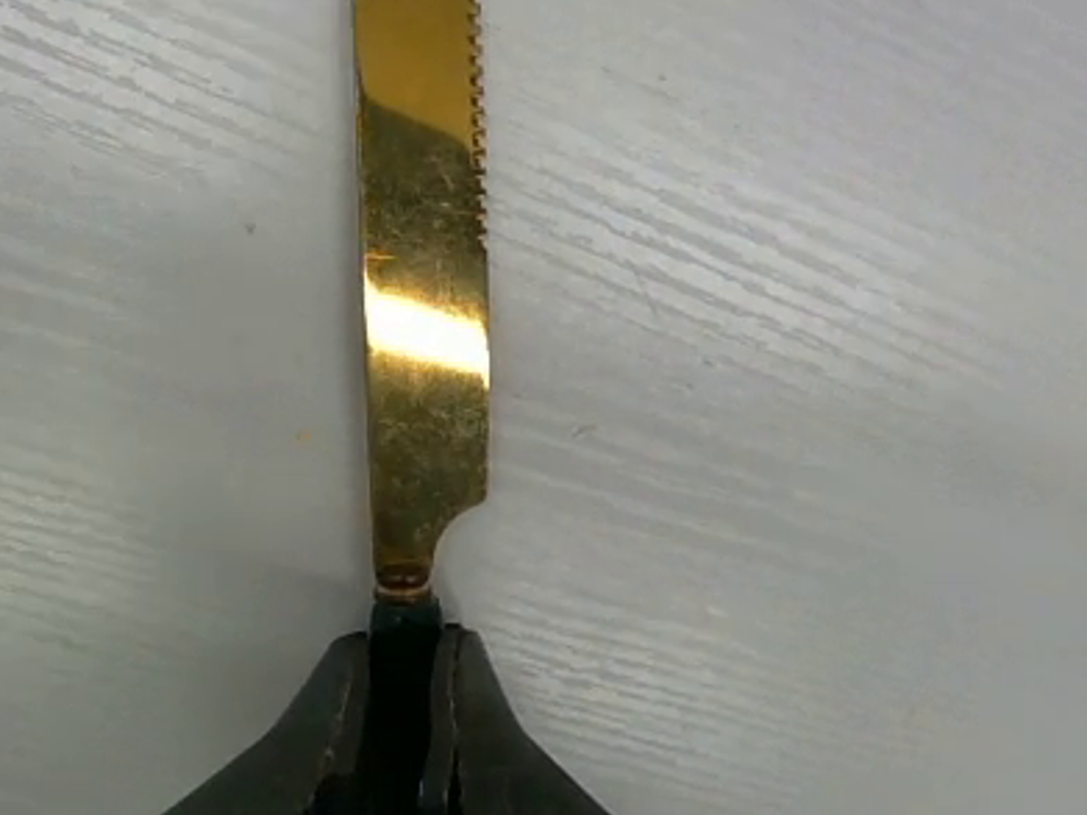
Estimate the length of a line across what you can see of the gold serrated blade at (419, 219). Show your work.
Actual span ≈ 1.5 cm
Edges: (359, 221), (481, 217)
Span in the image = √((481 − 359)² + (221 − 217)²) = 122 px
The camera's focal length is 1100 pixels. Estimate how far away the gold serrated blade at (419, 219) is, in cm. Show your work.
Depth = focal length × actual span ÷ span in the image = 1100 × 1.5 ÷ 122 = 13.5 cm
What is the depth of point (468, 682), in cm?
11.9
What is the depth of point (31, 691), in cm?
14.6
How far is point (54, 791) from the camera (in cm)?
15.0
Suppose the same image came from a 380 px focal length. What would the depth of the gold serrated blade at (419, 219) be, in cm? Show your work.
Depth = focal length × actual span ÷ span in the image = 380 × 1.5 ÷ 122 = 4.7 cm
